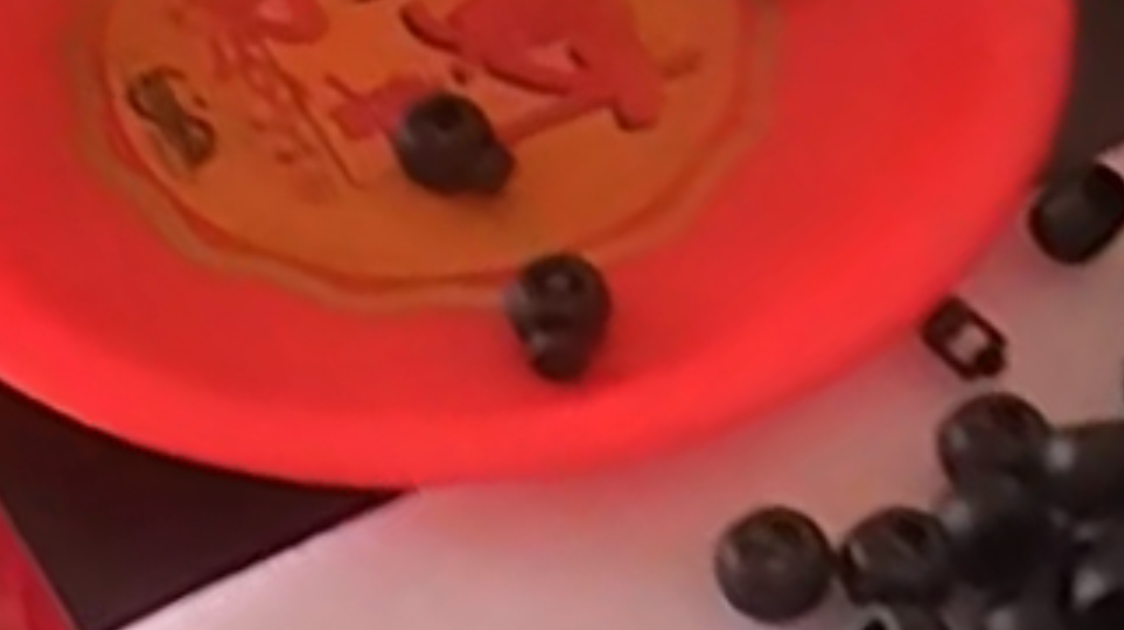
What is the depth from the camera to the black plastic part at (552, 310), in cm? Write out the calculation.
Edges: (560, 252), (560, 383)
True span across the view ~ 2.3 cm
Span in the image = 383 - 252 = 131 px
Focal length ~ 2150 px
Depth = focal length * true span / span in the image = 2150 * 2.3 / 131 = 37.7 cm
